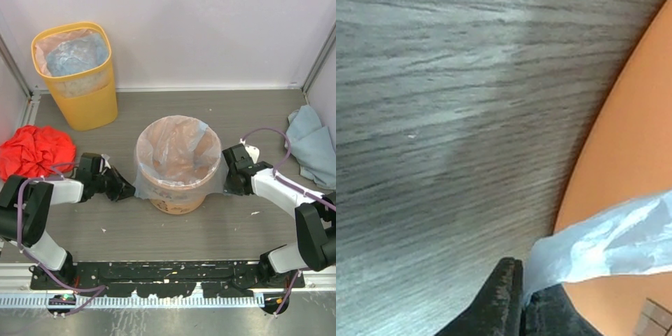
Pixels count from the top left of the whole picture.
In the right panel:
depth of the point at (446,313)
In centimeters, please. Approximately 16.3 centimeters.
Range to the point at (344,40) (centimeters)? The depth is 8.8 centimeters.
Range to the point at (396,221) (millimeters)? Maybe 121 millimeters.
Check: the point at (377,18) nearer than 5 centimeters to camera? no
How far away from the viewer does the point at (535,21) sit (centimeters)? The point at (535,21) sits about 12.3 centimeters away.
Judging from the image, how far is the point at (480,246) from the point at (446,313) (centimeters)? 2.3 centimeters
